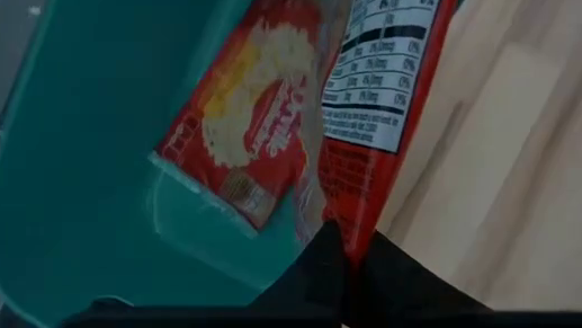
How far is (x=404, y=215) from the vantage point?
0.868 ft

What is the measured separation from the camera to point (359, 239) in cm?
8.5

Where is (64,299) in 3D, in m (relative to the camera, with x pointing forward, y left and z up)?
(0.216, 0.130, -0.078)

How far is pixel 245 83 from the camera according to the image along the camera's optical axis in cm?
26.6

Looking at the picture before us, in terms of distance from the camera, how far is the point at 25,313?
0.197m

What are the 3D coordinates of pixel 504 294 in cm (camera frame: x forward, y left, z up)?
(24.8, -15.5, -9.4)

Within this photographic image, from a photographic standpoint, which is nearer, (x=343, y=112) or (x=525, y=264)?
(x=343, y=112)

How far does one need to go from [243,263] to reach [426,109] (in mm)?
176

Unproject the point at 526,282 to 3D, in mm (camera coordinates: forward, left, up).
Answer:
(245, -169, -85)

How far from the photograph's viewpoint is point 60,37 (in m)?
0.200

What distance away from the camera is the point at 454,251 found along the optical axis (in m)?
0.256

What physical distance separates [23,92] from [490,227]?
29.7 centimetres

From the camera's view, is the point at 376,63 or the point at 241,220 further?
the point at 241,220

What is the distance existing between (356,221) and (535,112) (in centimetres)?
22.6

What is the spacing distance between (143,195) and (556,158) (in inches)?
11.96

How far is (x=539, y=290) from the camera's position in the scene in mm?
243

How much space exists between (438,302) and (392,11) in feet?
0.215

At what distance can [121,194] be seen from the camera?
27.3 cm

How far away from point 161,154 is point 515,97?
0.261 meters

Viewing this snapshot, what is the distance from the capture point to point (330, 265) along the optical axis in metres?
0.074

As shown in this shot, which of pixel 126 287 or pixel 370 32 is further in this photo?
pixel 126 287
